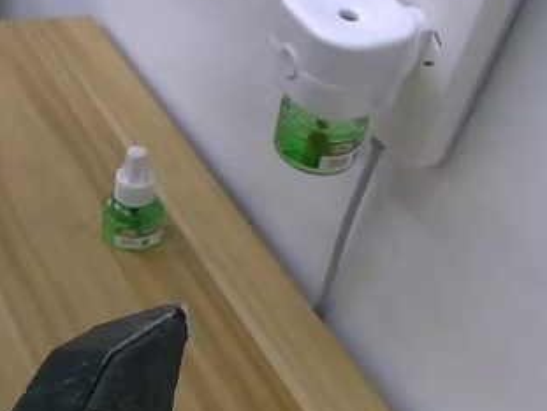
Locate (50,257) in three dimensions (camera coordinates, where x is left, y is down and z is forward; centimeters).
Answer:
(16.3, 3.9, 52.7)

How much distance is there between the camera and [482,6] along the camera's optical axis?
30.0 cm

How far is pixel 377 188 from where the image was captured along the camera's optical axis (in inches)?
17.66

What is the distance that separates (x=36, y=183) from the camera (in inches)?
22.99

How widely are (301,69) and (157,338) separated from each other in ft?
0.743

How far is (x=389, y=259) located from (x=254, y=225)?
16.7 centimetres

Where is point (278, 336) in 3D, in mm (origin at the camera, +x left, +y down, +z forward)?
(-4, 95, 496)

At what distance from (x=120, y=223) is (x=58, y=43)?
11.94 inches

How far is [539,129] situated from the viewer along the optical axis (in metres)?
0.321

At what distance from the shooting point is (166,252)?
54.4 centimetres

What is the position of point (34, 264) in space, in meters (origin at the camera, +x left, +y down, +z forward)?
(0.172, 0.044, 0.521)

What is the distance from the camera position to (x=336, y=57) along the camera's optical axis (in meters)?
0.291

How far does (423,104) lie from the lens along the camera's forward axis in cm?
34.4

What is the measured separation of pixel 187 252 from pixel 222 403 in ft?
0.444

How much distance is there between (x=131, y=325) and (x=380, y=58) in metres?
0.229

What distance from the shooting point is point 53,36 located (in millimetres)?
757

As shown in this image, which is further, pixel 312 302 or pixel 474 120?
pixel 312 302

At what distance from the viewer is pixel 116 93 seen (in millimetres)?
696

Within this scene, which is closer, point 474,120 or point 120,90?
point 474,120

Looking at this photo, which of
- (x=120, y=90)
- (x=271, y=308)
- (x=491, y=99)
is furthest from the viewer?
(x=120, y=90)

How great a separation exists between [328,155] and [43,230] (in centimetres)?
29.0

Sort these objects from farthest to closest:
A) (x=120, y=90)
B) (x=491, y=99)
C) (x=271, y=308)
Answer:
(x=120, y=90), (x=271, y=308), (x=491, y=99)
